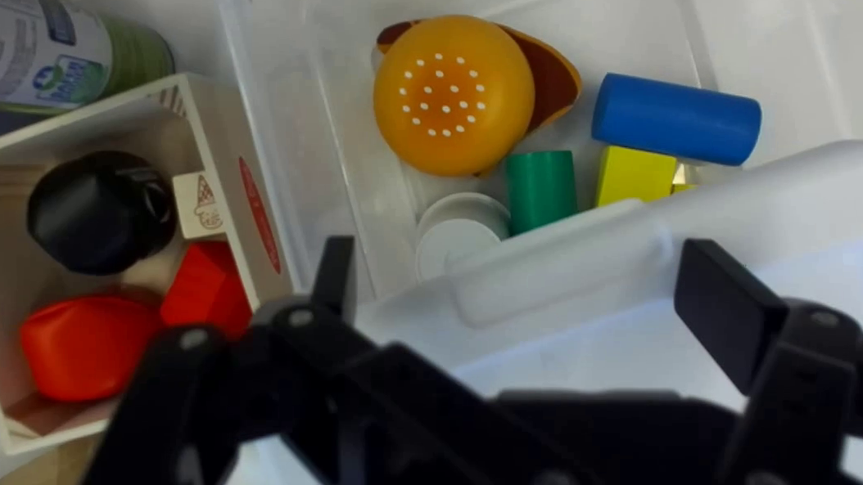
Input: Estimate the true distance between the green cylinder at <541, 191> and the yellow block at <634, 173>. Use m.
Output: approx 0.043 metres
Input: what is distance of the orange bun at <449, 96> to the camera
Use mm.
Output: Maybe 253 millimetres.
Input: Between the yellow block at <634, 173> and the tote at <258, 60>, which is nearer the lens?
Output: The closer one is the tote.
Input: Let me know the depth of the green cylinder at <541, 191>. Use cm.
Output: Close to 25.0 centimetres.
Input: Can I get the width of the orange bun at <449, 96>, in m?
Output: About 0.070 metres.
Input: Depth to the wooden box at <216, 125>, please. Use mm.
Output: The camera is 252 millimetres from the wooden box at <216, 125>.
